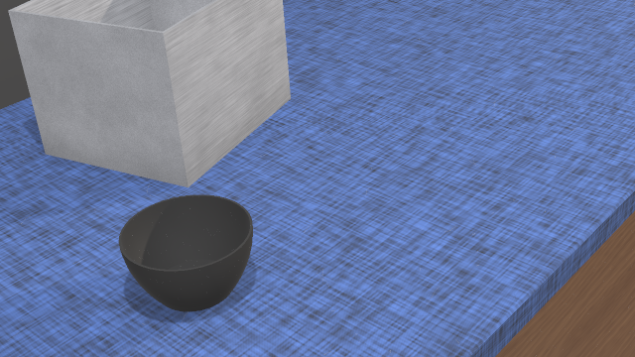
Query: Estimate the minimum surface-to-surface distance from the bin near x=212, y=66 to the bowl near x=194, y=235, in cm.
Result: 10.3 cm.
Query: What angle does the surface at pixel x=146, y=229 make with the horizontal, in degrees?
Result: 77 deg.
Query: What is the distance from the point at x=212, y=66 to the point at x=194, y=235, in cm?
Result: 18.4 cm.
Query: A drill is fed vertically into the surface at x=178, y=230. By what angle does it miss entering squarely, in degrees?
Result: 69 deg.
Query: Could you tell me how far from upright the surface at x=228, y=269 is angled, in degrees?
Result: 10 deg.
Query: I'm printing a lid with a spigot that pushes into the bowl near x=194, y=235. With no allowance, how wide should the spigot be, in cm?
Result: 9.7 cm.
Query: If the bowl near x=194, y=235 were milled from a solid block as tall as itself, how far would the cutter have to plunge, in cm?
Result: 5.0 cm.
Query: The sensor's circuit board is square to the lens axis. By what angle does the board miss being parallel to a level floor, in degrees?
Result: 59 deg.
